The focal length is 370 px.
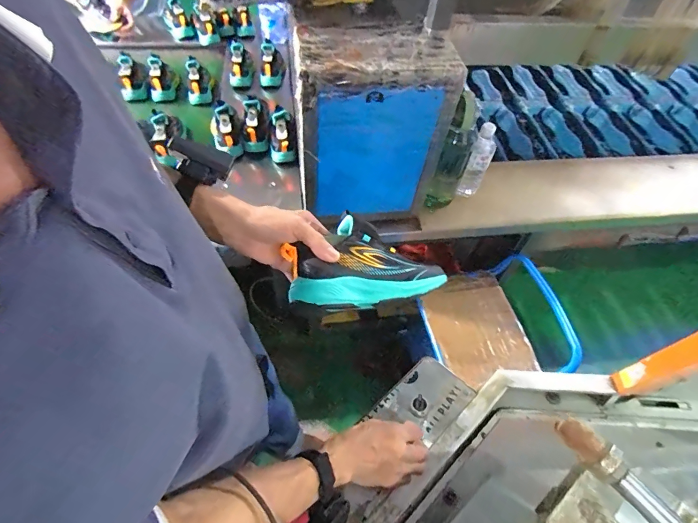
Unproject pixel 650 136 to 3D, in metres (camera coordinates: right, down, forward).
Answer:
(1.191, -0.496, 1.479)

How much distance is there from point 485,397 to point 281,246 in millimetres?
431

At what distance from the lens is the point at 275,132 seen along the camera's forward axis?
1.06 m

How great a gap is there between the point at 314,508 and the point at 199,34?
5.428 ft

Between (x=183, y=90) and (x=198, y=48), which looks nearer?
(x=183, y=90)

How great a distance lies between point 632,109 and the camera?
4.960 ft

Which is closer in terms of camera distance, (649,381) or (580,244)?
(649,381)

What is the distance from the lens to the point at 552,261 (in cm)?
179.0

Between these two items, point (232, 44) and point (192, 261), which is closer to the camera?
point (192, 261)

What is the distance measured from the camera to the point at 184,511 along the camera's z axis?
33.8 cm

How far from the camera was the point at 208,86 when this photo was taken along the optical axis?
4.214 feet

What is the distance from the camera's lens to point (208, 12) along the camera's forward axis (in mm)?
1444

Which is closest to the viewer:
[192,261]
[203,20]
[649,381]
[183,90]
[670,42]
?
[192,261]

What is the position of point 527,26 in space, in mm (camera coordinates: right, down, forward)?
(392, -518, 824)

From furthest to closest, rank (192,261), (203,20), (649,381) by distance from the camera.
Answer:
(203,20) → (649,381) → (192,261)

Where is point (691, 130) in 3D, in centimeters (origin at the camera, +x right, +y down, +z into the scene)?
(133.4, -51.2, 145.6)

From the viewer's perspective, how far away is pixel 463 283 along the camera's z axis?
117.6 cm

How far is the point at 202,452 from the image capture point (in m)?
0.31

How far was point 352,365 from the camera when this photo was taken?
118.8 cm

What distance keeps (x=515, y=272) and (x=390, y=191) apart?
0.81 m

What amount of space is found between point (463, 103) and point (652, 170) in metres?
0.82

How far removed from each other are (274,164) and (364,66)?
0.54 metres

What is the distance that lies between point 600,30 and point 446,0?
51.1 cm
